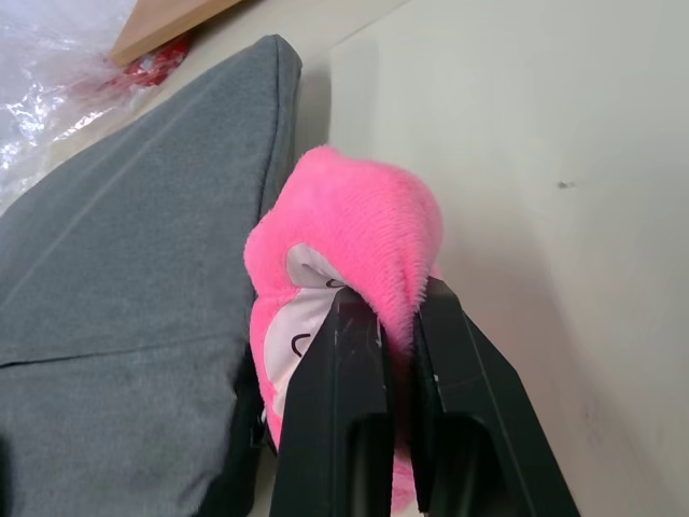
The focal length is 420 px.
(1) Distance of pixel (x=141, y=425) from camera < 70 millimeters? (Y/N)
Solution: N
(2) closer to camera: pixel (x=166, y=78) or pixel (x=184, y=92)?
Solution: pixel (x=184, y=92)
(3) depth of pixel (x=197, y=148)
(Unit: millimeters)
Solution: 245 millimeters
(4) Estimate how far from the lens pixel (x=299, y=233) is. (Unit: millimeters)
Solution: 92 millimeters
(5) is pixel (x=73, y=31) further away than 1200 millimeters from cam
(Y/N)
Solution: N
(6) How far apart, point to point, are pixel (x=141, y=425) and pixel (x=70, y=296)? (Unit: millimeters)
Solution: 105 millimeters
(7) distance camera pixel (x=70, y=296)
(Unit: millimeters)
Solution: 230 millimeters
